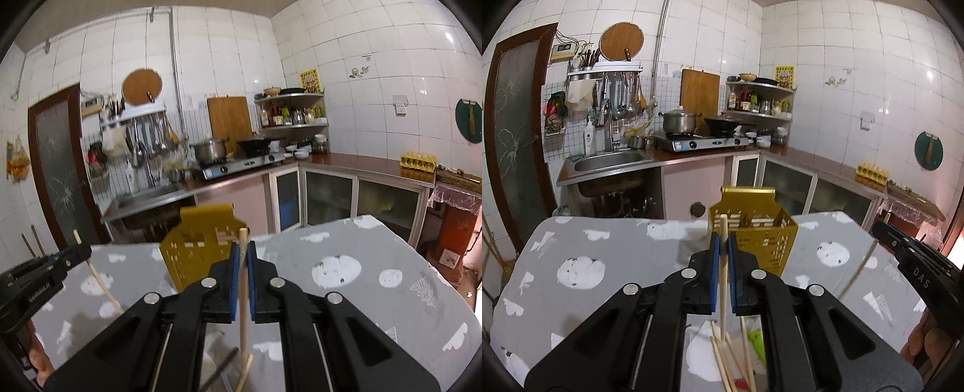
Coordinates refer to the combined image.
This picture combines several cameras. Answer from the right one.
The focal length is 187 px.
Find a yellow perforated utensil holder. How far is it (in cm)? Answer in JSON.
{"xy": [759, 238], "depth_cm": 29.4}
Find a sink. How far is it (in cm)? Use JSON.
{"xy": [609, 160], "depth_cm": 98.7}
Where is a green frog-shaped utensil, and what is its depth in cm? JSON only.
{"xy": [758, 344], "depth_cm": 20.4}
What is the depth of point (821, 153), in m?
1.690
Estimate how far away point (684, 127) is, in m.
1.227
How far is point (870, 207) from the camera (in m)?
0.956
